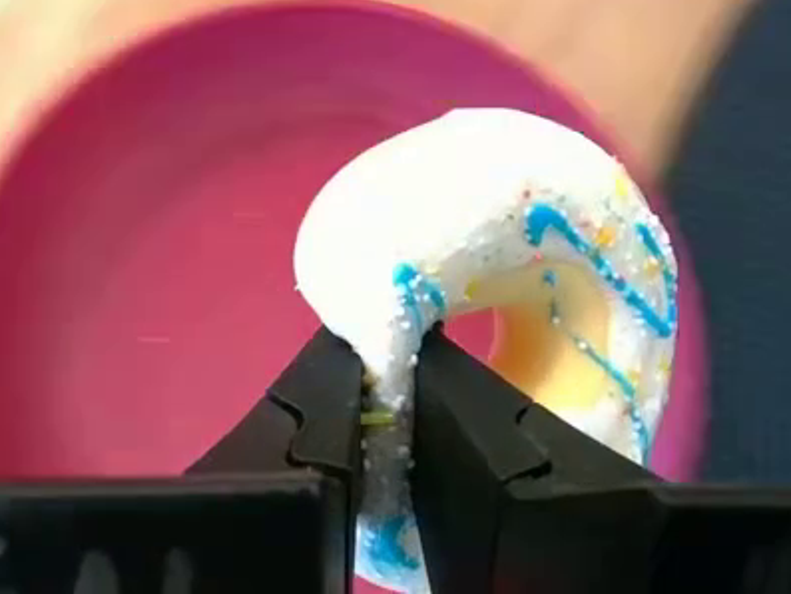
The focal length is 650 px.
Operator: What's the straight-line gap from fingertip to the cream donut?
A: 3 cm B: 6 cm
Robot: A
